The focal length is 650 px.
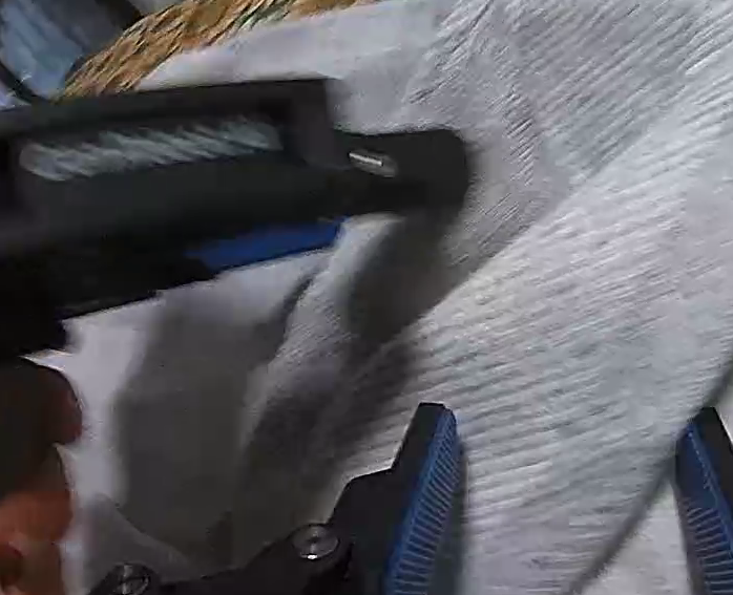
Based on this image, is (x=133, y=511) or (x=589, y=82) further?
(x=133, y=511)

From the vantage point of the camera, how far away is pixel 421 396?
129mm

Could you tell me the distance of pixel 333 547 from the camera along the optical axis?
3.43 inches

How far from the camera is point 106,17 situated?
7.734 feet

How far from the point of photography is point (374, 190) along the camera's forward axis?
13.6 centimetres

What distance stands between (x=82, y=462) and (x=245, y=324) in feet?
0.301

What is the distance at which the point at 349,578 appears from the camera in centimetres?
8.5

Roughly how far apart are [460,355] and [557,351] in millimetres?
19

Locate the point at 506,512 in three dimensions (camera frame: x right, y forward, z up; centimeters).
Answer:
(2.4, 11.2, -4.0)

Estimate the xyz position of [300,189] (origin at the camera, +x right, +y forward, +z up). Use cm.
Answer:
(-1.3, 12.5, 2.1)

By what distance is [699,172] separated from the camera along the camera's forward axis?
0.360 feet

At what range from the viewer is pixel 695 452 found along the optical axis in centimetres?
9.6

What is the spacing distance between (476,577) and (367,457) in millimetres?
35

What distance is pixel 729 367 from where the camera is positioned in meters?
0.104

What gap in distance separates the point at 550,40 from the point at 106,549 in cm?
20.8

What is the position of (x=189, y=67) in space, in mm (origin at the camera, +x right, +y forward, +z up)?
(-98, 316, 115)

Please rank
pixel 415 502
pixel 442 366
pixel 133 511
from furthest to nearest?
pixel 133 511
pixel 442 366
pixel 415 502

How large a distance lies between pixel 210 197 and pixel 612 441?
0.273ft

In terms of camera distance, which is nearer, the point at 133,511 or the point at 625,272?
the point at 625,272

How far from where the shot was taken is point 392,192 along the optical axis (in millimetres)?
139

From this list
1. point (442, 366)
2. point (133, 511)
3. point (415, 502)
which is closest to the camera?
point (415, 502)

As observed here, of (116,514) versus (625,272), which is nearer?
(625,272)
